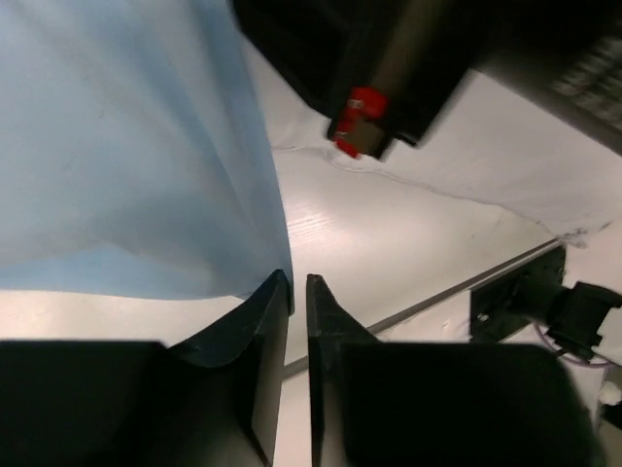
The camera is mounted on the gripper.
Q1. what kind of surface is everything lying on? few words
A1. smooth, pale tabletop

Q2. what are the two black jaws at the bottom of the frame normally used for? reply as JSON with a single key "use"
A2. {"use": "gripping and holding objects"}

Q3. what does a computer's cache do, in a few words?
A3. keeps frequently used data quickly accessible

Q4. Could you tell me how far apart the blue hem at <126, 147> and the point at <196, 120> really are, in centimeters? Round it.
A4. About 5 centimeters.

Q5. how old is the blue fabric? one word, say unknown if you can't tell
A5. unknown

